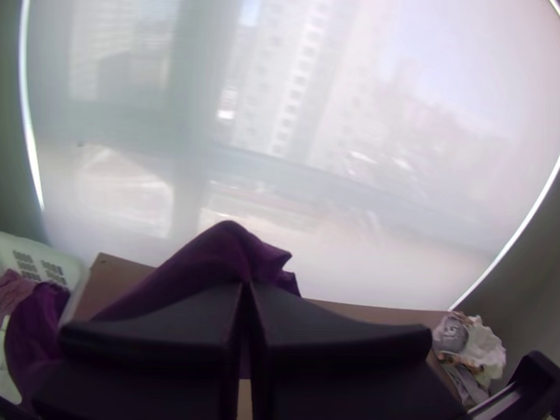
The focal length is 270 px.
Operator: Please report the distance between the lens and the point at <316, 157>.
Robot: About 26.2 inches.
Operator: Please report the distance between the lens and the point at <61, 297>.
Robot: About 19.9 inches.
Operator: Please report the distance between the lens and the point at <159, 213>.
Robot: About 29.3 inches.
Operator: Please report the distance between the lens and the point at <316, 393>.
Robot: About 1.4 inches.
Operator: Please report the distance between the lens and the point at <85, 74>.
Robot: About 18.9 inches.
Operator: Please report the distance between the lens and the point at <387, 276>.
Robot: About 36.9 inches.
